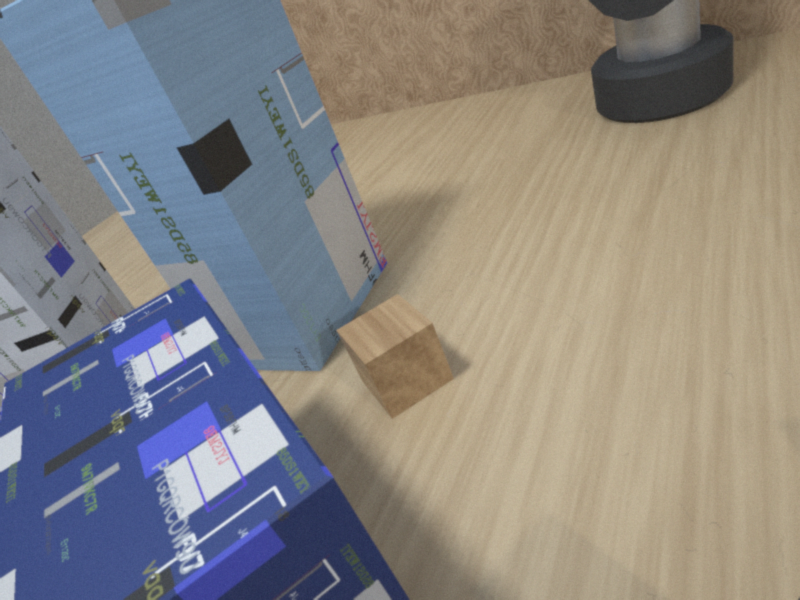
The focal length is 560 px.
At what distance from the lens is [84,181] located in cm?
339.5

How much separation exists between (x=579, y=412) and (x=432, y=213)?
0.641 feet

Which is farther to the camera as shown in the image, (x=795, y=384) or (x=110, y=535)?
(x=795, y=384)

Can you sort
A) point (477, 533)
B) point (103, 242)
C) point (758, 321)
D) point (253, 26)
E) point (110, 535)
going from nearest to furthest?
point (110, 535) < point (477, 533) < point (758, 321) < point (253, 26) < point (103, 242)

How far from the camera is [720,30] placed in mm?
355

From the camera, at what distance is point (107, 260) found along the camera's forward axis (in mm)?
503

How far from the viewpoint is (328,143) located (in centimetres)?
27.9

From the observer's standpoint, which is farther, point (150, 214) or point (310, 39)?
point (310, 39)

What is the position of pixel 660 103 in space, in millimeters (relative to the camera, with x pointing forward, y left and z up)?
(351, -163, 123)

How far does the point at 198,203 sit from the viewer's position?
22.2 cm

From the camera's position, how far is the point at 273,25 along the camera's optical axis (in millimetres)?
246

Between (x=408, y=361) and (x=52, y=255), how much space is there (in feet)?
0.61

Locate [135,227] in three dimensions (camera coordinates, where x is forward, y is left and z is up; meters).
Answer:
(0.245, 0.115, 0.032)

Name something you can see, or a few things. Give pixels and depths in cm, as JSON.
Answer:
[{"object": "cube", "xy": [396, 354], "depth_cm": 21.3}]

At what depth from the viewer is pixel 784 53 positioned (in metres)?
0.38

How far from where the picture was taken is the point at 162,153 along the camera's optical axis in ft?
0.69

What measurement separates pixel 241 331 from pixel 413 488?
0.12 metres

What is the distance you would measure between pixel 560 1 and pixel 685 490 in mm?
425
